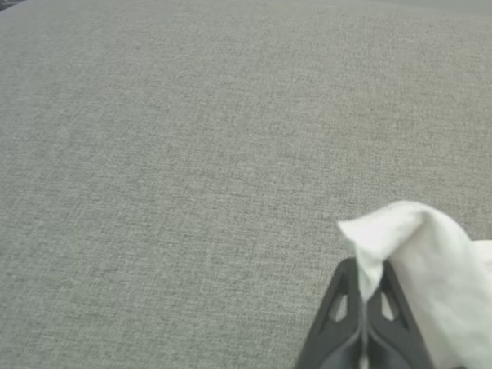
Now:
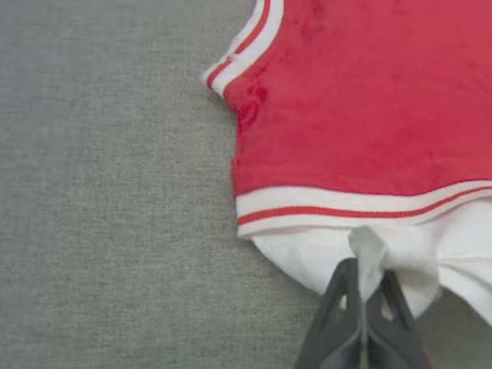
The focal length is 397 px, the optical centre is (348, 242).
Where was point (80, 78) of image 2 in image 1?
[244, 249]
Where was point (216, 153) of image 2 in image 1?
out of view
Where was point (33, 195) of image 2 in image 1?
out of view
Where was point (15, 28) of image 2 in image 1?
[184, 176]
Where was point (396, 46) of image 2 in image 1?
out of view
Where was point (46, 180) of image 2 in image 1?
out of view
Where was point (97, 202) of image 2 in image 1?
out of view
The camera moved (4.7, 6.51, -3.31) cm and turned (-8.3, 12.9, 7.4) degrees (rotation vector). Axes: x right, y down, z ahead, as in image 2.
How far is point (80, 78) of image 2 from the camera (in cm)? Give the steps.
In image 1: (244, 249)
Lens distortion: too large to triangulate
Depth ≈ 18.4 cm
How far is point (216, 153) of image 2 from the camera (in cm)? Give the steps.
In image 1: out of view, so can't triangulate
Depth ≈ 17.8 cm
